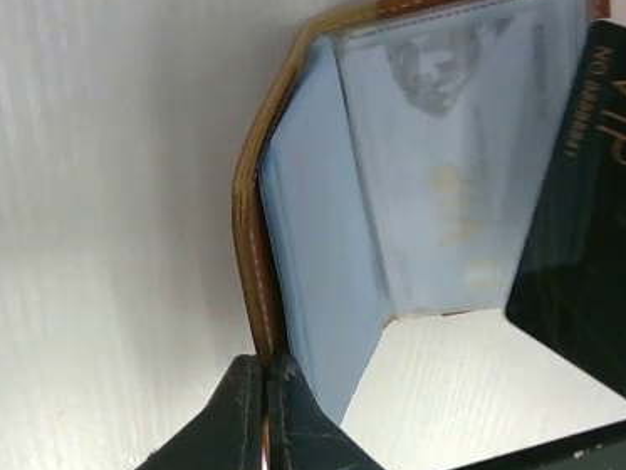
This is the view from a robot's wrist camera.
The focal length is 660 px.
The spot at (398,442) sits twenty-six centimetres from the camera.
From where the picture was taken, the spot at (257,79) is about seventeen centimetres away.
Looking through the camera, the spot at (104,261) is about seventeen centimetres away.
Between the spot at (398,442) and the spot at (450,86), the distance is fifteen centimetres.
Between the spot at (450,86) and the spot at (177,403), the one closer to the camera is the spot at (450,86).
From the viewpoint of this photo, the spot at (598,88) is fourteen centimetres away.
